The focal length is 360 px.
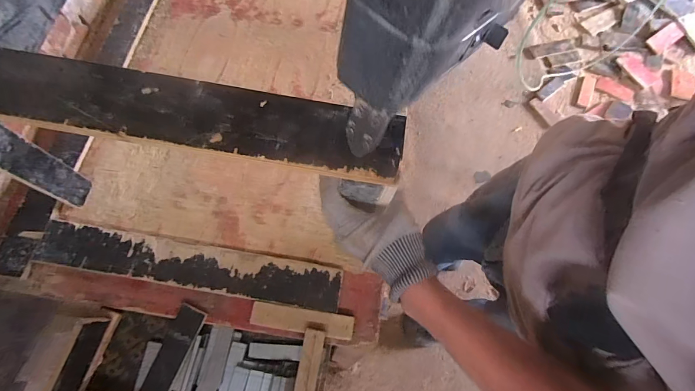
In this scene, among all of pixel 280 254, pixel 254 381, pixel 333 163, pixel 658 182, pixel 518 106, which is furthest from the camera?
pixel 518 106

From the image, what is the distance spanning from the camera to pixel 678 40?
1667 mm

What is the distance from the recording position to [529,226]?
42.5 centimetres

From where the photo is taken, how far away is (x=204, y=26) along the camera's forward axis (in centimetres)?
91.1

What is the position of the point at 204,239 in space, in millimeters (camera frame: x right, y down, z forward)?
(-286, 88, 718)

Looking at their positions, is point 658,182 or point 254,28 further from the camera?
point 254,28

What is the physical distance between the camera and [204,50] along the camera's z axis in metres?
0.890

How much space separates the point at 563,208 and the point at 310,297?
46.0 centimetres

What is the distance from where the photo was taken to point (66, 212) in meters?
0.720

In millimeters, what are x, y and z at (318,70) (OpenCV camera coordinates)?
(-69, -304, 870)

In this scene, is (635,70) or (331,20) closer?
(331,20)

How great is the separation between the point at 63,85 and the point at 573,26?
7.022 feet

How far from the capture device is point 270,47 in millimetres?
894

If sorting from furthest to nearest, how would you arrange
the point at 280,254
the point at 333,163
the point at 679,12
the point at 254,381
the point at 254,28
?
the point at 679,12
the point at 254,28
the point at 280,254
the point at 254,381
the point at 333,163

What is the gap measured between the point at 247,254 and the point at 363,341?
0.280 metres

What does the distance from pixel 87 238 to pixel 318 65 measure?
61.9 cm

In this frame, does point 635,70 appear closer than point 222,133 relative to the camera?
No

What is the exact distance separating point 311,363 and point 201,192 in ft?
1.335

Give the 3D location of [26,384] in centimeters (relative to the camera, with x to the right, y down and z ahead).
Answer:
(-73.9, 43.6, 82.4)

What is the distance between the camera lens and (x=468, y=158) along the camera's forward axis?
1492 millimetres

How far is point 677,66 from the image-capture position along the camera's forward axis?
1.643 metres

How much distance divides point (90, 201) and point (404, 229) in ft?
2.242

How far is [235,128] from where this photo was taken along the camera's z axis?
375 millimetres
